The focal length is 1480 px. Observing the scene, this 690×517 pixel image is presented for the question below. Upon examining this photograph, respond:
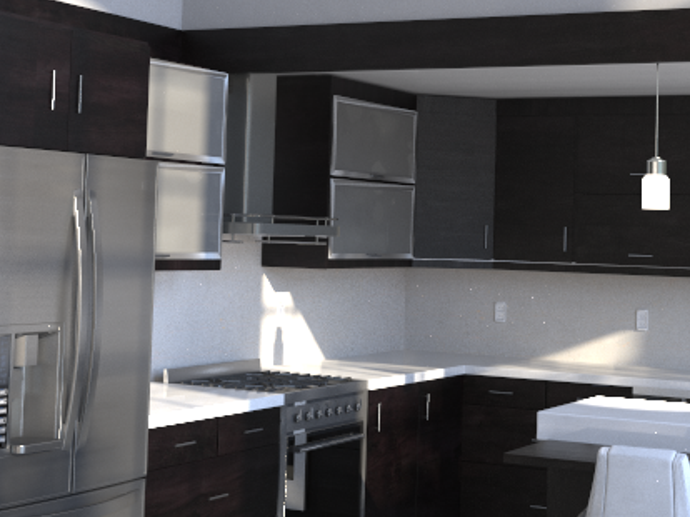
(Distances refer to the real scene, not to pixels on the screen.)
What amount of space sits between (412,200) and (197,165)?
1.99 m

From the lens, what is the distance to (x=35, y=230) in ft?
15.1

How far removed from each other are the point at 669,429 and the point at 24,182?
219 cm

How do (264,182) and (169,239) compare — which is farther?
(264,182)

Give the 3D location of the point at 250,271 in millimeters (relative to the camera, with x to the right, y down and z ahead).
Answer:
(-443, 56, 7006)

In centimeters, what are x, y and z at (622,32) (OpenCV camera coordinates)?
(103, -84, 543)

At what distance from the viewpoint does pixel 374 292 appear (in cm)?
813

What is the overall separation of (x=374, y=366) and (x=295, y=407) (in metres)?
1.32

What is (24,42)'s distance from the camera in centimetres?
460

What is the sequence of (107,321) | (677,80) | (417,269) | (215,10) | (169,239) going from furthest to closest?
(417,269), (677,80), (215,10), (169,239), (107,321)

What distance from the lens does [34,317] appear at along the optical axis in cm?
461

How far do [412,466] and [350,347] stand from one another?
3.33 ft

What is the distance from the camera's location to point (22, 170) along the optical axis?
178 inches

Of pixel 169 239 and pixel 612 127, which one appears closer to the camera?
pixel 169 239

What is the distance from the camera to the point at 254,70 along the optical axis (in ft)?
20.3

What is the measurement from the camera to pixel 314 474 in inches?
246

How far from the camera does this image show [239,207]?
640 centimetres

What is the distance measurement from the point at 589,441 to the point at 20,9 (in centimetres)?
258

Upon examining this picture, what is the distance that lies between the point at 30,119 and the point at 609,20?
218 centimetres

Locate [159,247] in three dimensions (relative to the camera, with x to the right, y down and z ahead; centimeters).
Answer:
(-72, -4, 574)

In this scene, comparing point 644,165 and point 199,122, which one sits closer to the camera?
point 199,122

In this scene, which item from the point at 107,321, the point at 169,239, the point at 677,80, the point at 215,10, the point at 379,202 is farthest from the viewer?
the point at 379,202

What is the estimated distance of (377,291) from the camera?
8168 millimetres
